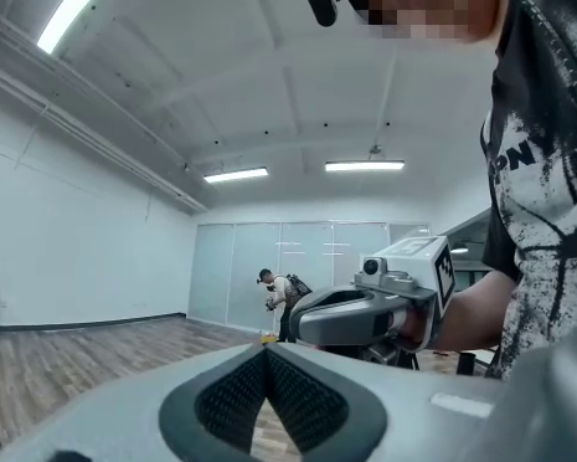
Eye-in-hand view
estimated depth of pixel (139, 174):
2.70 m.
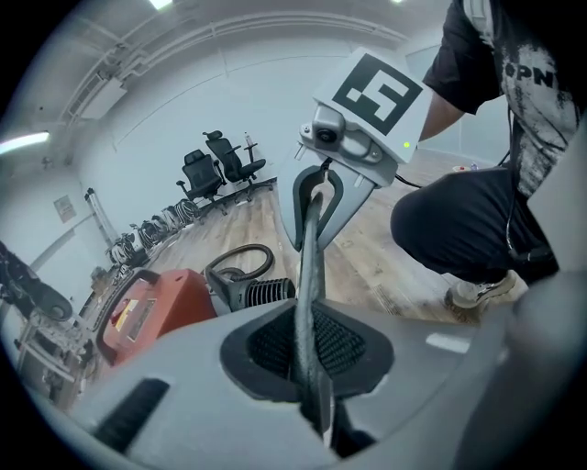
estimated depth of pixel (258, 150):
2.15 m.
